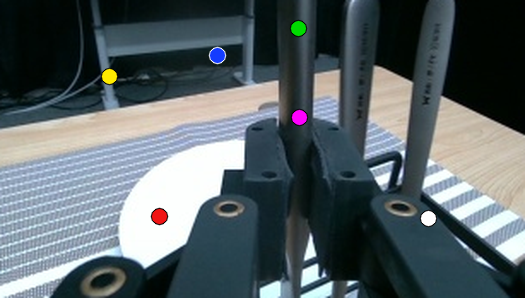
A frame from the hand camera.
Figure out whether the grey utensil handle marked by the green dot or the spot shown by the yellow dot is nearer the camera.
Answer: The grey utensil handle marked by the green dot
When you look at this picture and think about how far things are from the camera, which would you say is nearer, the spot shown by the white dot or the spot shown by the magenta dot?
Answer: The spot shown by the white dot
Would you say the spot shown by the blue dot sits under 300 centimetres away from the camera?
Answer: Yep
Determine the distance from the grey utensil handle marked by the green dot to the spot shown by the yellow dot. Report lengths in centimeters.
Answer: 175.7 centimetres
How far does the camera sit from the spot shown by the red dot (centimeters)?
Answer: 30.4 centimetres
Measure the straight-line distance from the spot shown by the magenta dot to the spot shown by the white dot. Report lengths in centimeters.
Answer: 3.9 centimetres
